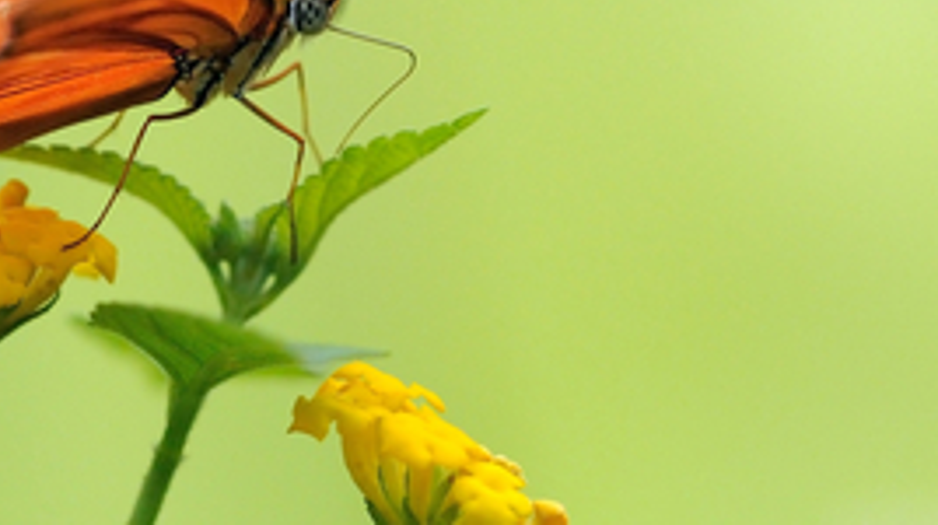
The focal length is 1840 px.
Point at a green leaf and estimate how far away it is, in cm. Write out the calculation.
Pixel: (211, 344)
Edges: (92, 323), (376, 355)
Size in pixels = sqrt((376 - 92)^2 + (355 - 323)^2) = 286 px
Real size: about 2.3 cm
Depth = focal length * real size / size in pixels = 1840 * 2.3 / 286 = 14.8 cm
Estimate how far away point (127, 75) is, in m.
0.18
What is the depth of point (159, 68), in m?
0.18
